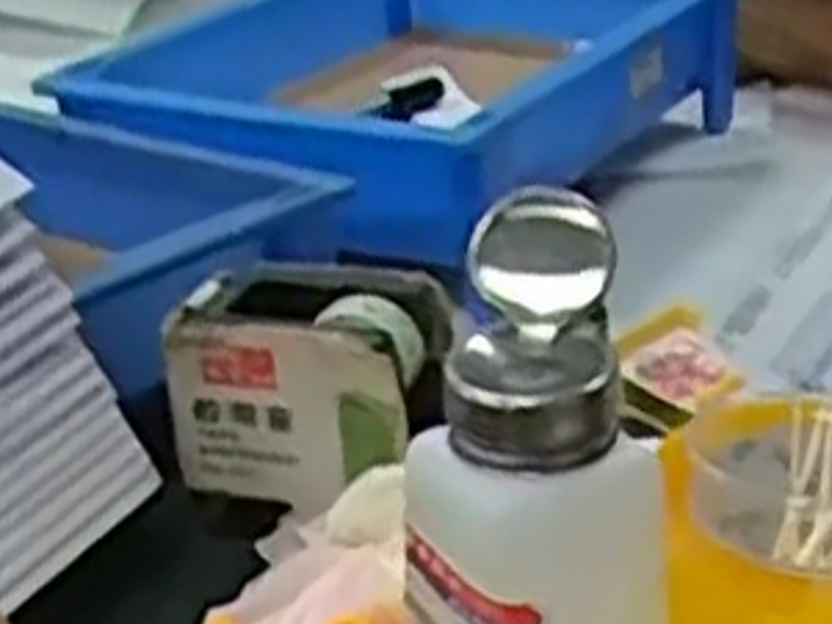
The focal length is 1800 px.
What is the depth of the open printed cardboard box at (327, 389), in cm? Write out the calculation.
Endpoints: (161, 337), (454, 337)
Physical span ≈ 9.2 cm
Span in the image = 454 - 161 = 293 px
Distance = focal length * physical span / span in the image = 1800 * 9.2 / 293 = 56.5 cm
